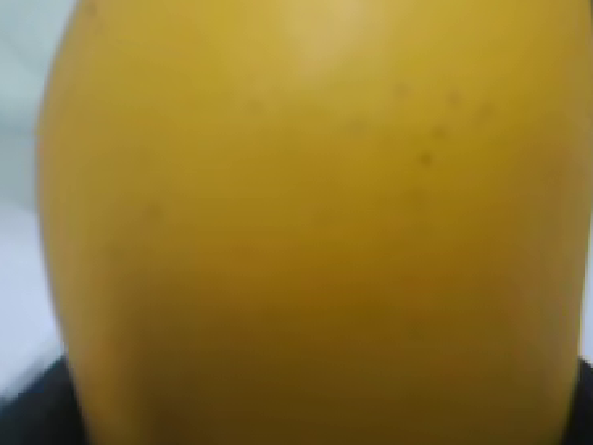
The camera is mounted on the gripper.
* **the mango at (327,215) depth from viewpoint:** 6.8 cm
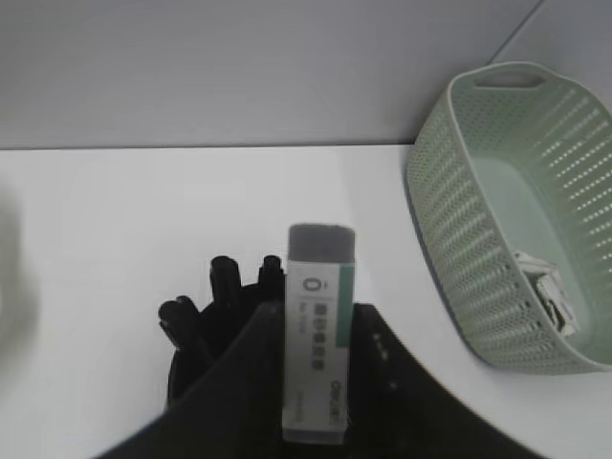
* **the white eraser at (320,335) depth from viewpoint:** 10.5 cm
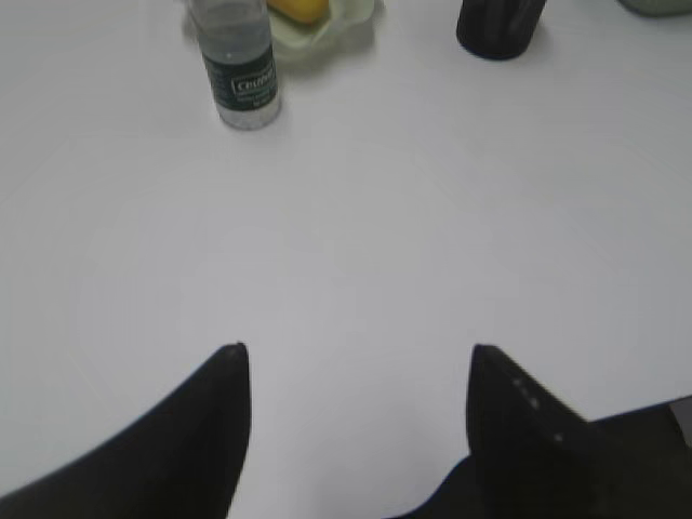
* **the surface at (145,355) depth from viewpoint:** 38.2 cm
